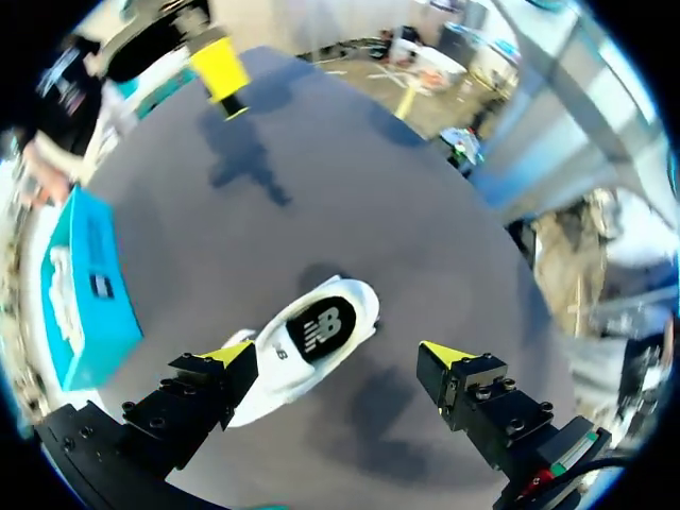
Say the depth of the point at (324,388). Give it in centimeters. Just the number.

27.2

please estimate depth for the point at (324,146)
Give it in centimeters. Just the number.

35.5

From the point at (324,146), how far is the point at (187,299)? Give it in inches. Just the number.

13.5

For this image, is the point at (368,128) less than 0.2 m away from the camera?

no

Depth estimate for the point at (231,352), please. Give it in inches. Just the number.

3.5

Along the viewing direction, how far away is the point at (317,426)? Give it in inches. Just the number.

10.2

